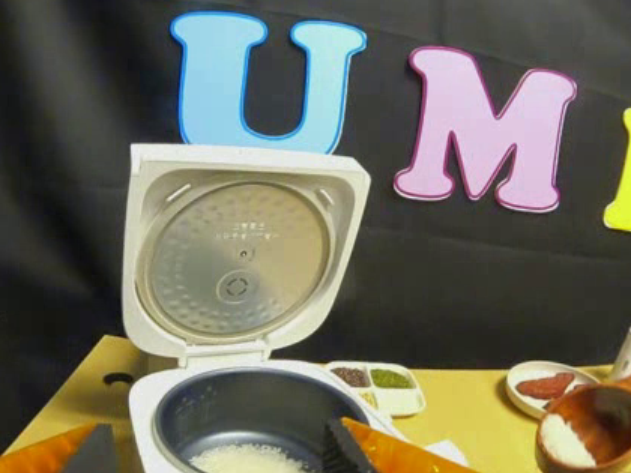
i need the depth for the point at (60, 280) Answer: About 823 mm from the camera.
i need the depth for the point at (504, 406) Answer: About 742 mm from the camera.
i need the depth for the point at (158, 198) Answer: About 398 mm from the camera.
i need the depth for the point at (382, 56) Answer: About 776 mm from the camera.
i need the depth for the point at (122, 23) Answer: About 692 mm from the camera.
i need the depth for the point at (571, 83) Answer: About 806 mm from the camera.
